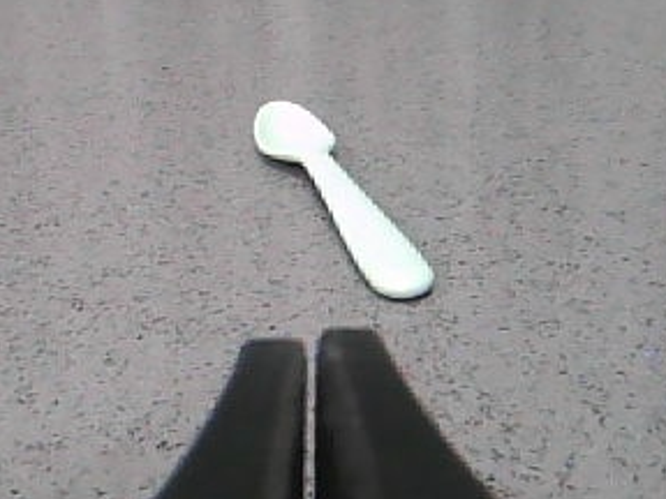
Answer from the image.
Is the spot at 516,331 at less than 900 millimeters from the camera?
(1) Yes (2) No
1
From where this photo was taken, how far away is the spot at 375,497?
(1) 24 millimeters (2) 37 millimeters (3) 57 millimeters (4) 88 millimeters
4
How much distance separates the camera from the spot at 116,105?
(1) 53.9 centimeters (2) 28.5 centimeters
1
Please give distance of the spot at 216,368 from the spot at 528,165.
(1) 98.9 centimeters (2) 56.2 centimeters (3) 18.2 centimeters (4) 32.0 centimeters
3
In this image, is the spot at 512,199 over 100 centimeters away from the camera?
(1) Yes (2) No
2
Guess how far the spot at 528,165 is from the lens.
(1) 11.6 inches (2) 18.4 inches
2
